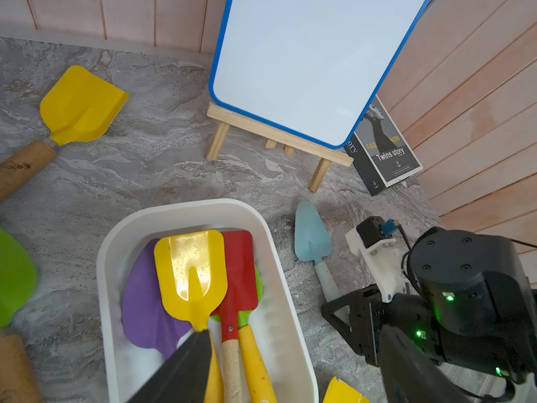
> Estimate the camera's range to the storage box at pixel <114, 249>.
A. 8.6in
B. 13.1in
A
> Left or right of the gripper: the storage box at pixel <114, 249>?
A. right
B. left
B
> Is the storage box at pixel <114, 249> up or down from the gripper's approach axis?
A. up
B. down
B
